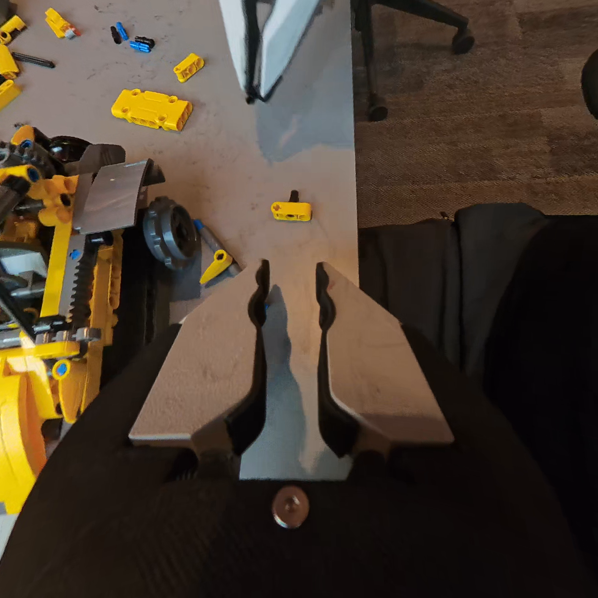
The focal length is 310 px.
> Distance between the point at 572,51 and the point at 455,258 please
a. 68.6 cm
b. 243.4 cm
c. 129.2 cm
c
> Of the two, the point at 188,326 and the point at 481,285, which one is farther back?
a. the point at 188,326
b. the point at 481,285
b
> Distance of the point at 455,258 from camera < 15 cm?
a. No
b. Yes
a
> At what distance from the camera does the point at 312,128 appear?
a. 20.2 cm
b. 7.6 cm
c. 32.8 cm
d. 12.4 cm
a
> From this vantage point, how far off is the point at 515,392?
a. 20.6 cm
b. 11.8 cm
a
